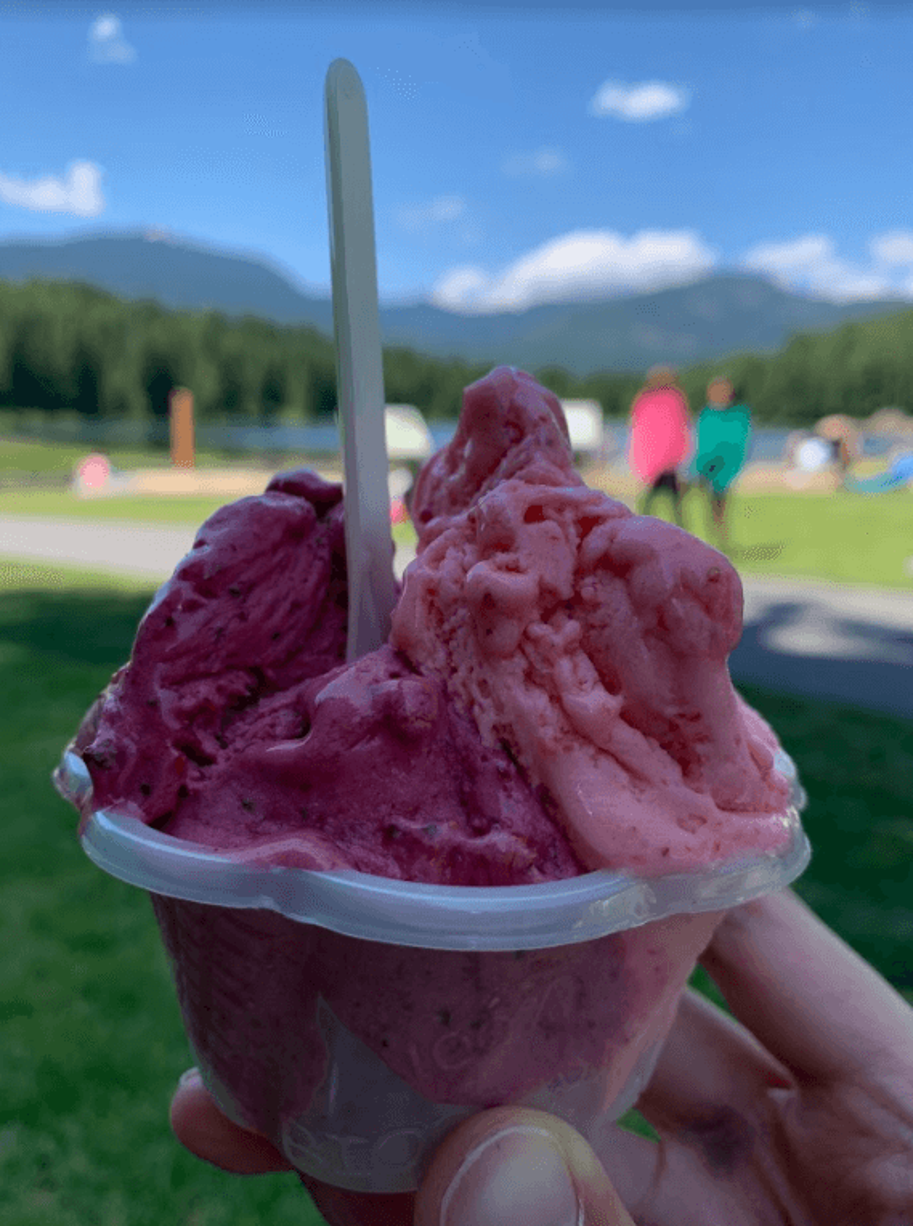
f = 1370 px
Looking at this photo, what's the depth of the plastic spoon located at (358, 363), in metres? Format: JSON
Answer: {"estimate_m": 0.195}
Give an estimate of the overall length of the clear plastic cup rim located at (414, 897). (in metres) Format: JSON
Answer: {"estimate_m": 0.087}
Tell me the distance from the viewpoint to the ice cream cup located at (421, 987). (in metres) Format: JSON
Answer: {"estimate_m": 0.176}
